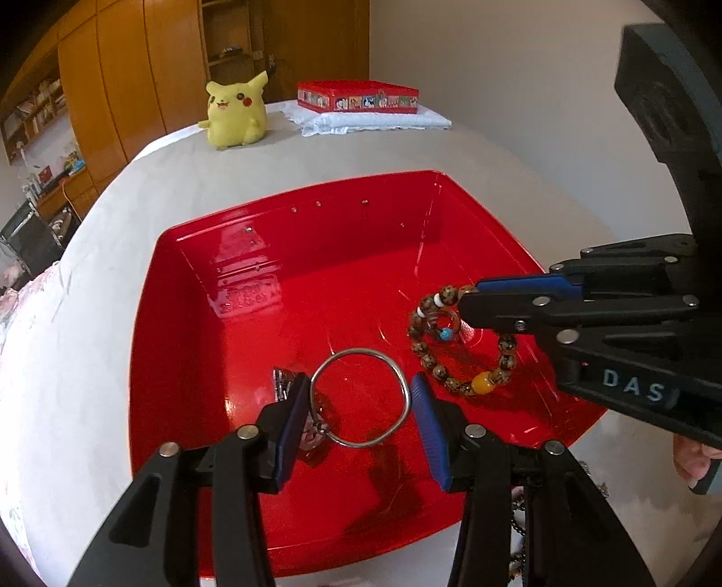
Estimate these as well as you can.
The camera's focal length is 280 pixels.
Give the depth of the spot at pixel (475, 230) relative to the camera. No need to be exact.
It's about 20 cm away.
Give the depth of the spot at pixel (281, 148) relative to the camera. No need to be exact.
It's about 43 cm away.
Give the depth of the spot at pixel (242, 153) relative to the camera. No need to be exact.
It's about 42 cm away.
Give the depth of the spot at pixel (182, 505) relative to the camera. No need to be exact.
It's about 5 cm away.
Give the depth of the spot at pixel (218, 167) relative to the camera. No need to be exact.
It's about 39 cm away.
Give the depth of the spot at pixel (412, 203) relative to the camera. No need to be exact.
It's about 24 cm away.
